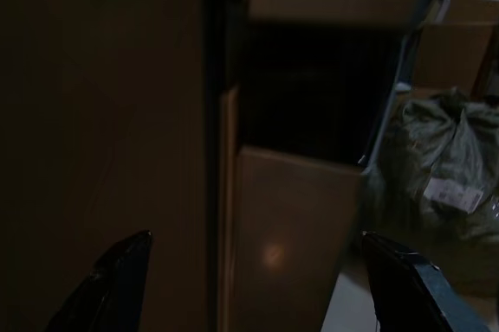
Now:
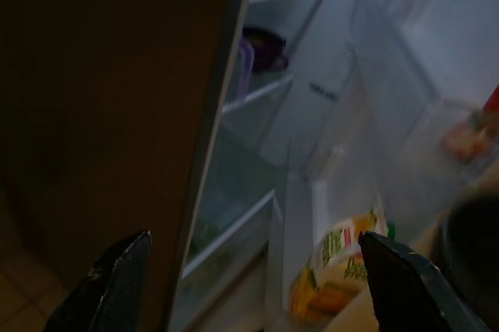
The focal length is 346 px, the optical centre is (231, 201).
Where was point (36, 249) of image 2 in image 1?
out of view
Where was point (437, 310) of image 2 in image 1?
on the gripper
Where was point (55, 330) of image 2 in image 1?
on the gripper
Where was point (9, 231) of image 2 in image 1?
out of view
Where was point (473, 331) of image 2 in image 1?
on the gripper
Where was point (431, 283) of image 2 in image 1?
on the gripper
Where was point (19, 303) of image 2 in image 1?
out of view
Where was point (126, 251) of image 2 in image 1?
on the gripper
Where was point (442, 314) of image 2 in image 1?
on the gripper
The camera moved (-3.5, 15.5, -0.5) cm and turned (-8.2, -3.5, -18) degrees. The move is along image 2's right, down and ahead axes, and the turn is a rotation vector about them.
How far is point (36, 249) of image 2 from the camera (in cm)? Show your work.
Same point in image 1: out of view, so can't triangulate
Estimated depth ≈ 80.5 cm
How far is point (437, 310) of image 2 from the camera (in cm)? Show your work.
Same point in image 1: it moves with the camera, so can't triangulate
Estimated depth ≈ 7.0 cm
